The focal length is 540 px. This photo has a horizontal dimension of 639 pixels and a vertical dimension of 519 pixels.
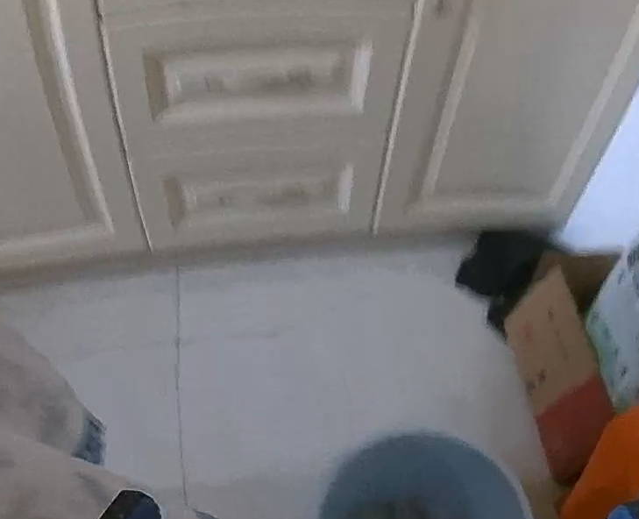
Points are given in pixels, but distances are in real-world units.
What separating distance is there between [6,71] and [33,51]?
0.160 ft

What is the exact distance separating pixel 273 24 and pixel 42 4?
290mm

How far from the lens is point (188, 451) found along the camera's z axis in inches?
33.71

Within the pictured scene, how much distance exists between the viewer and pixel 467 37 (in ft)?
2.308

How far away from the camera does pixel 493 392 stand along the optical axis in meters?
0.935

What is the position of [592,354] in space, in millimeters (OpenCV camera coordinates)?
(392, 130, 740)

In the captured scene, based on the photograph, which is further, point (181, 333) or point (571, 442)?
point (181, 333)

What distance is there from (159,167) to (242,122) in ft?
0.462

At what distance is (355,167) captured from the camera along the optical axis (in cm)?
86.4

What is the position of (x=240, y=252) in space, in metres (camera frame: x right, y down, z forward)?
(-0.147, -0.016, 1.047)

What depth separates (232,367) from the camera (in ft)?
3.134

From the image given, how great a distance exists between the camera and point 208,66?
0.695 m

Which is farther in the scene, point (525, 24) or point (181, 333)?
point (181, 333)

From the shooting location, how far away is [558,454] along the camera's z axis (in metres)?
0.785

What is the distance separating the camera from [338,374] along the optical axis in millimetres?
950

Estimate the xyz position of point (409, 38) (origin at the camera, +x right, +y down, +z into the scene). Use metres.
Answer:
(0.110, -0.294, 0.698)

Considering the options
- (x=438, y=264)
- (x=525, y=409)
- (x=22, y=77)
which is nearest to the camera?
(x=22, y=77)

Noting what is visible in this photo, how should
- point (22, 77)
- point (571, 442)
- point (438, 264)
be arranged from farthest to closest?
point (438, 264) > point (571, 442) > point (22, 77)

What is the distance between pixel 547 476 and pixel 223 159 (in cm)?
71.8

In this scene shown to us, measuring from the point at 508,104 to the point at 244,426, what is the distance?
2.142ft

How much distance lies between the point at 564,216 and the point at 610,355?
35.8 cm

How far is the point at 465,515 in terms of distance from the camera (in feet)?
2.068

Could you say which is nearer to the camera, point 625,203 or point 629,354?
point 629,354
